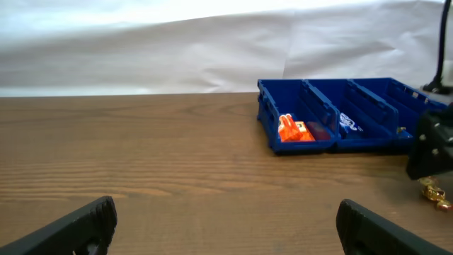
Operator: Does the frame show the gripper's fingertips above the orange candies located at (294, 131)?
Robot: no
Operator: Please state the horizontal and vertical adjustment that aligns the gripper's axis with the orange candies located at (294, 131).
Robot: right 4.1 inches, down 4.1 inches
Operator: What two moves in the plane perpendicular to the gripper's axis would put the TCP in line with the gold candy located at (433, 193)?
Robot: right 10.8 inches, down 5.6 inches
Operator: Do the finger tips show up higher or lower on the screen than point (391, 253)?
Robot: higher
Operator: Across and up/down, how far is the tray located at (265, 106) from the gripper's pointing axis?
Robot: right 2.3 inches, down 3.1 inches
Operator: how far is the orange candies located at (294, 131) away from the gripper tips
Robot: approx. 12.6 inches
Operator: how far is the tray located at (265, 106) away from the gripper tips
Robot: approx. 13.3 inches
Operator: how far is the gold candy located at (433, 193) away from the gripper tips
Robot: approx. 14.2 inches
